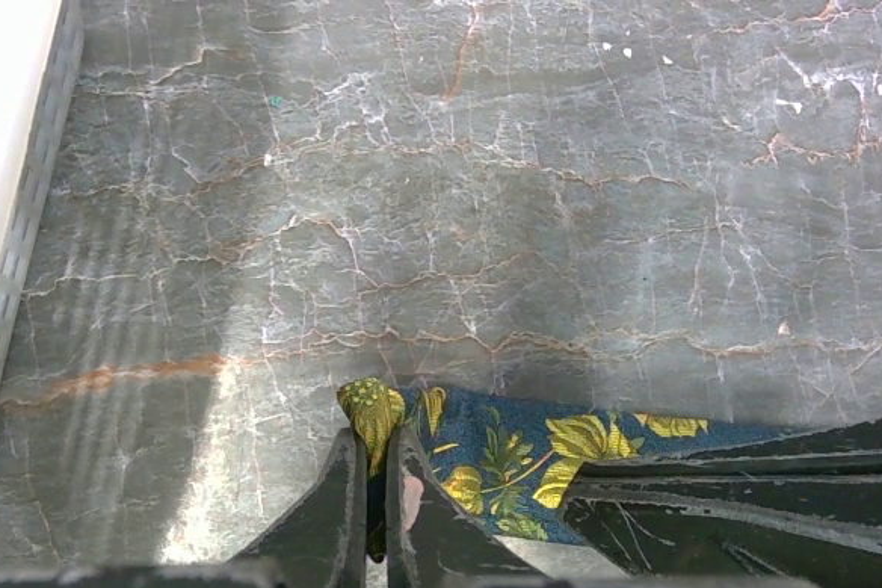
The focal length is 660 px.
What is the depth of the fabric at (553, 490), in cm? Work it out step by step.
True size ≈ 4.0 cm
Edge pixels: (548, 539), (564, 406)
Size in pixels = √((564 − 548)² + (539 − 406)²) = 134 px
Distance = focal length × true size / size in pixels = 660 × 4.0 / 134 = 19.7 cm
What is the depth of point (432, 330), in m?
0.202
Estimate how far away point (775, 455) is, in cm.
12.2
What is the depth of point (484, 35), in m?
0.207
